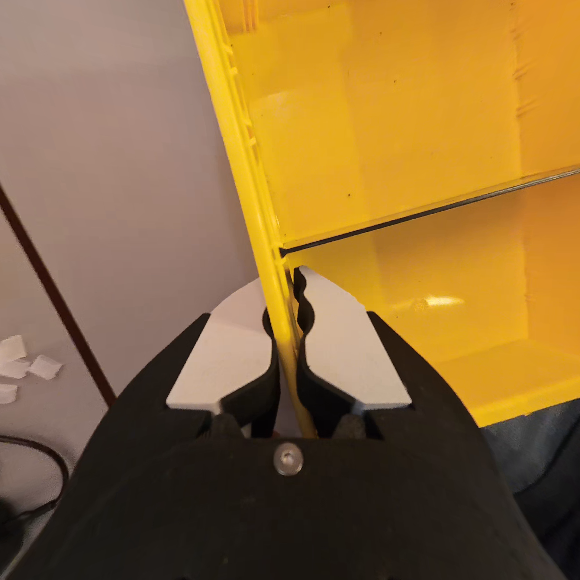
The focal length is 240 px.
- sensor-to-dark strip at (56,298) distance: 176mm
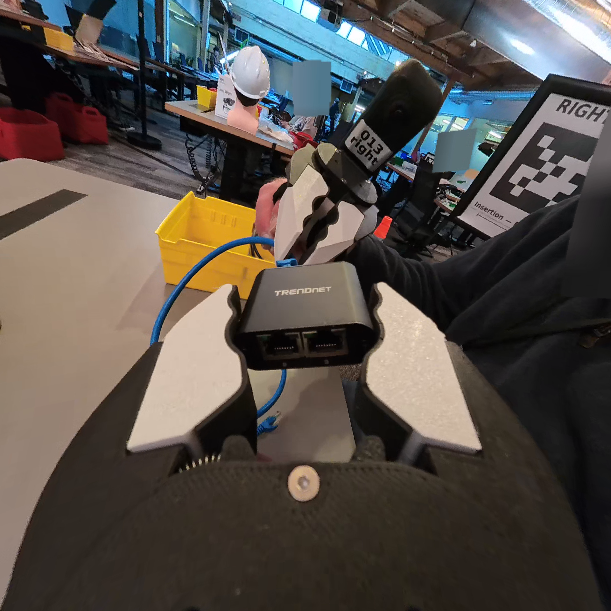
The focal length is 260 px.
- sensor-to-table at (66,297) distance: 373mm
